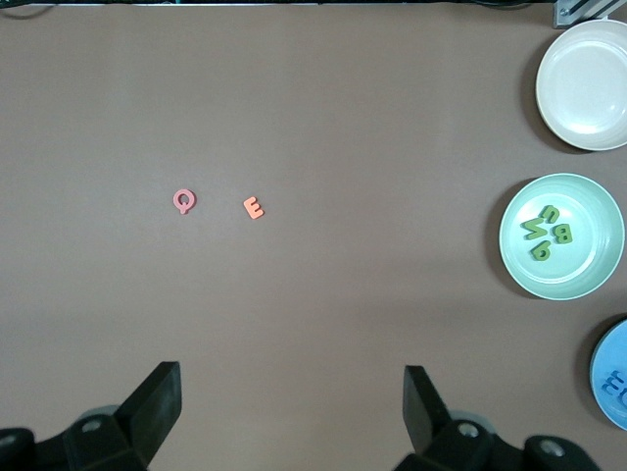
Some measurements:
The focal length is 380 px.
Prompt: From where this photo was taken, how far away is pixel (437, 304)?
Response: The camera is 61.5 cm from pixel (437, 304).

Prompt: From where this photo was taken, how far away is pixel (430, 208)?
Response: The camera is 61.1 cm from pixel (430, 208).

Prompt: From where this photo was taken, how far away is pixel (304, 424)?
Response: The camera is 61.8 cm from pixel (304, 424).

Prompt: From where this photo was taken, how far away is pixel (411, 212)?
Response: The camera is 61.1 cm from pixel (411, 212).

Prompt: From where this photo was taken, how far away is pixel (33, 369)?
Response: The camera is 61.1 cm from pixel (33, 369).

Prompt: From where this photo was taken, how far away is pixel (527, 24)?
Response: The camera is 60.6 cm from pixel (527, 24).

